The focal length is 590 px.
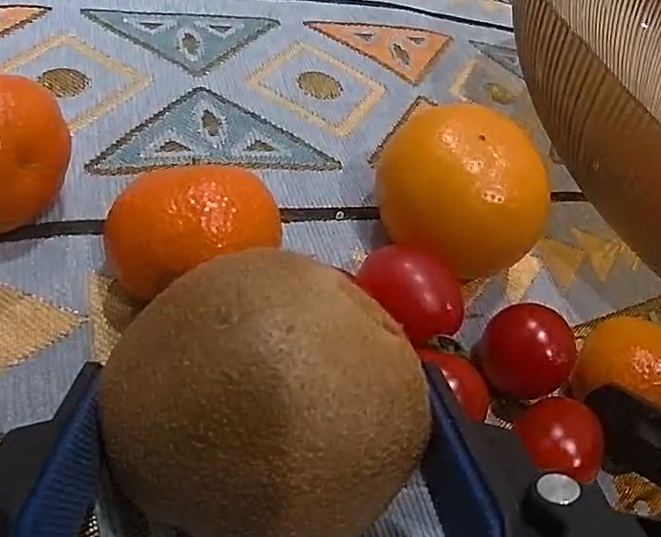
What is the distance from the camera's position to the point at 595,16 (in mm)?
324

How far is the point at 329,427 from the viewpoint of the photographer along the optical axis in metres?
0.09

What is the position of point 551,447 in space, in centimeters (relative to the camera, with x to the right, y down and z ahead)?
(5.7, 4.5, 13.9)

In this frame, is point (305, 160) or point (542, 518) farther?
point (305, 160)

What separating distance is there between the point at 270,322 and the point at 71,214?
0.305ft

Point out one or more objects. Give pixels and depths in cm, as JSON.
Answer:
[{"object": "brown kiwi", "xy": [265, 408], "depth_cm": 8.5}]

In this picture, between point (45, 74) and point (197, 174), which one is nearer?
point (197, 174)

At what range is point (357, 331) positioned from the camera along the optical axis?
0.310ft

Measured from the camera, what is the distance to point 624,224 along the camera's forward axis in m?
0.20

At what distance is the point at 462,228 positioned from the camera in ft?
0.54

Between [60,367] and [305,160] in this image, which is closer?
[60,367]

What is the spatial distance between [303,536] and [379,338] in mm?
36

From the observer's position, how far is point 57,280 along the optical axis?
0.462ft

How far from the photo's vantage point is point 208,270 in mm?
101

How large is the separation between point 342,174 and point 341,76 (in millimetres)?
59

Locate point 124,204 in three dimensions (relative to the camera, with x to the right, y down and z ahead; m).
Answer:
(-0.047, -0.014, 0.129)

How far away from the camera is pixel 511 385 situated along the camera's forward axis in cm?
16.0

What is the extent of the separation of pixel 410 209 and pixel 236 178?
56 millimetres
